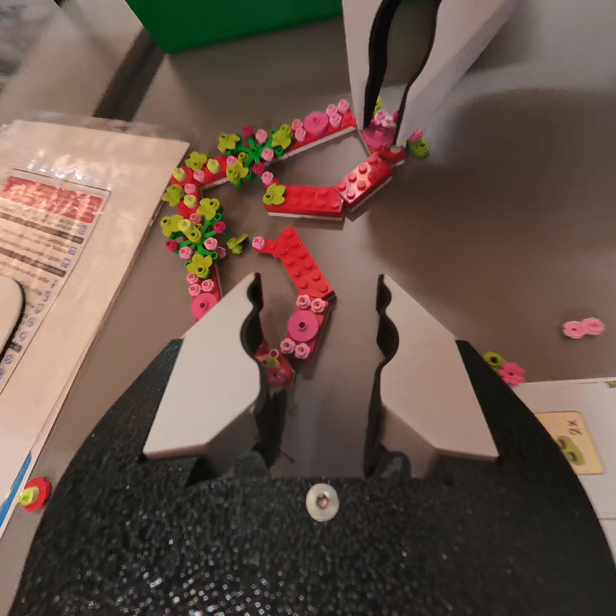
what is distance of the point at 11,20 to the camera
(in cm) A rough figure will do.
Answer: 219 centimetres
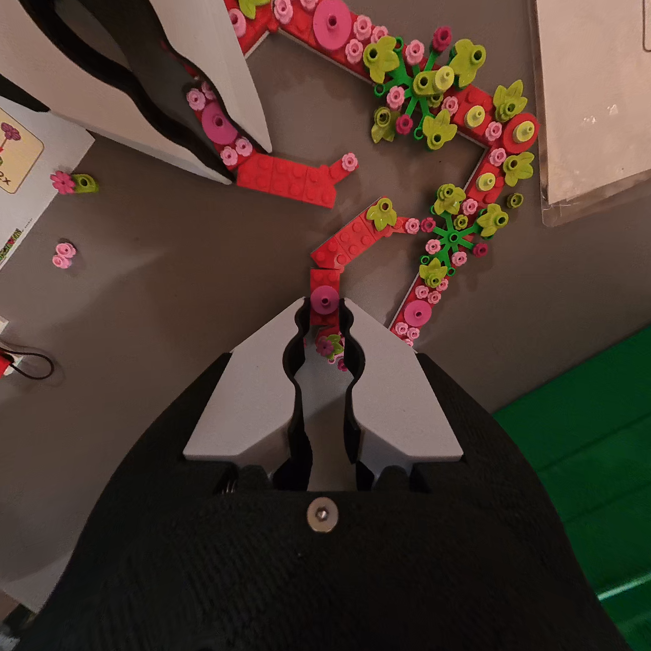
what is distance of the point at 193,475 to the camera
(in cm) A rough figure will do.
Answer: 6 centimetres
